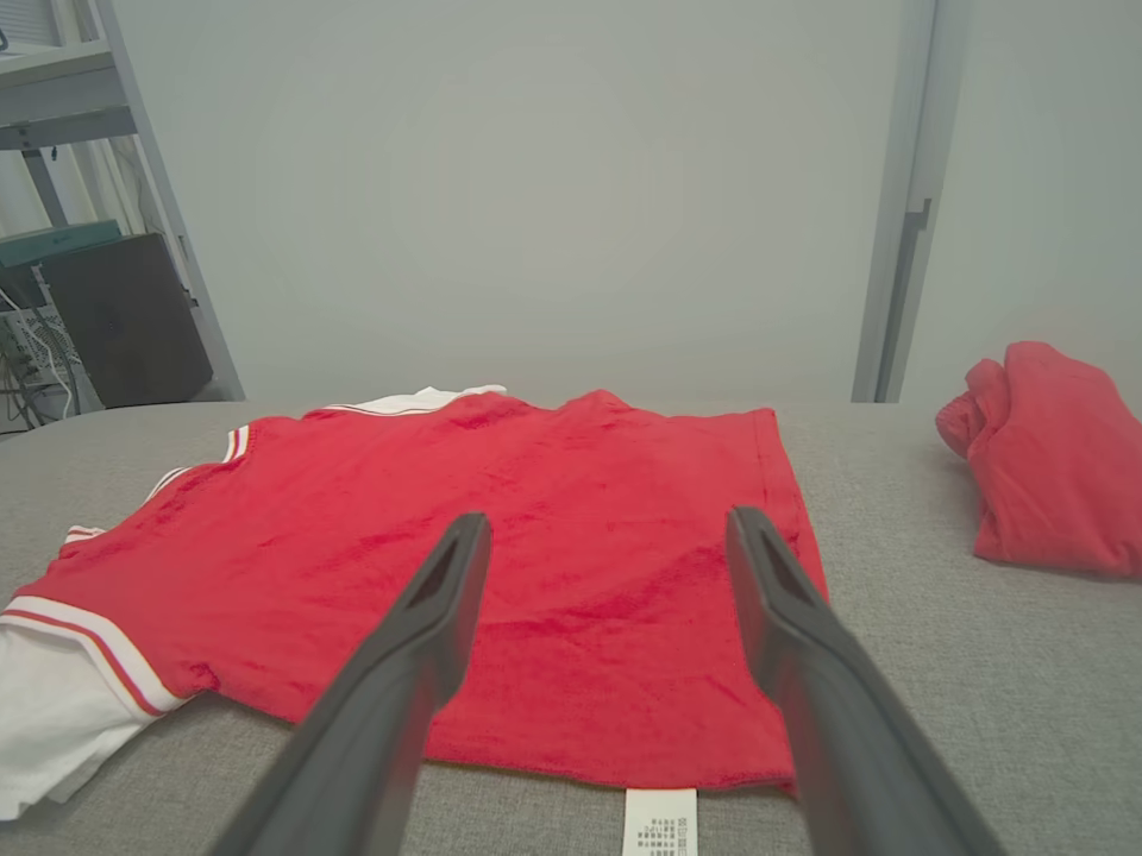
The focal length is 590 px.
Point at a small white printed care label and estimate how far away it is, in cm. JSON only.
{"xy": [662, 810], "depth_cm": 20.1}
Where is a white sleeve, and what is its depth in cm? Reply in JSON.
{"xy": [26, 723], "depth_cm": 22.6}
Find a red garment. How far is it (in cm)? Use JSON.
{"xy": [227, 596], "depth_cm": 28.7}
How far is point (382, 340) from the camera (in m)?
0.88
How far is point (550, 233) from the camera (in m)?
0.76
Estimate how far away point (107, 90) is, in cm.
81.2
